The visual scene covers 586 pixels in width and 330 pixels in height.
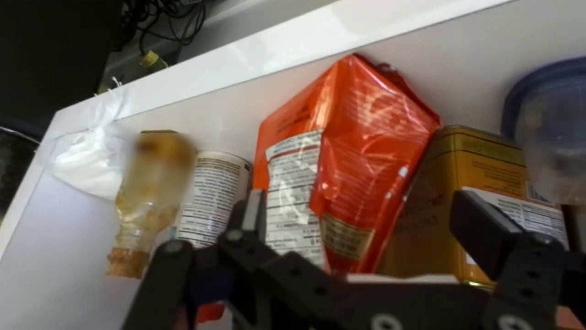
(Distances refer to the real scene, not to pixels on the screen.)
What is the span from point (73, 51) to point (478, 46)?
1.481 feet

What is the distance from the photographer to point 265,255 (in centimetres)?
10.4

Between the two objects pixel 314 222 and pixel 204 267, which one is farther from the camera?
pixel 314 222

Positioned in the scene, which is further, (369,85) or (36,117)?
(36,117)

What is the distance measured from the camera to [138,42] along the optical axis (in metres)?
0.780

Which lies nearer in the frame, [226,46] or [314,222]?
[314,222]

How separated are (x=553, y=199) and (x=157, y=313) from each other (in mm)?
191

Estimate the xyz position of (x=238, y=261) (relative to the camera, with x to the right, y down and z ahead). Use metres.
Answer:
(-0.017, 0.029, 0.103)

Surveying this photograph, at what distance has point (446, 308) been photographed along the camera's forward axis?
8.6 cm

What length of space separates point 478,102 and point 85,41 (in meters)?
0.460

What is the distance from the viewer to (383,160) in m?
0.160

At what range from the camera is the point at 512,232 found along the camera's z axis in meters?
0.125

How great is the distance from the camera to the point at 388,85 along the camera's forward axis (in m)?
0.162

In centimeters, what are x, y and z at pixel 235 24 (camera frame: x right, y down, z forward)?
(-11.2, -26.8, 63.4)

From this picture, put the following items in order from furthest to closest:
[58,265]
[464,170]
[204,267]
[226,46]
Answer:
[58,265] > [226,46] > [464,170] > [204,267]

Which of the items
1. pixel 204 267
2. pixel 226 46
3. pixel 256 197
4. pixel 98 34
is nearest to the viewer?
pixel 204 267

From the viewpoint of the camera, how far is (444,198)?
201mm

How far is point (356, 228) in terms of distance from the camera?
158 millimetres

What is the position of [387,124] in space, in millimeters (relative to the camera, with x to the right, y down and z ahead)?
(44, -20, 161)

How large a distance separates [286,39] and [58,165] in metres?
0.255

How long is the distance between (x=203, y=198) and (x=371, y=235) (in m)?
0.167

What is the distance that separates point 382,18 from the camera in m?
0.161

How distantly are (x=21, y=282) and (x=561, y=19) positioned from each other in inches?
16.57
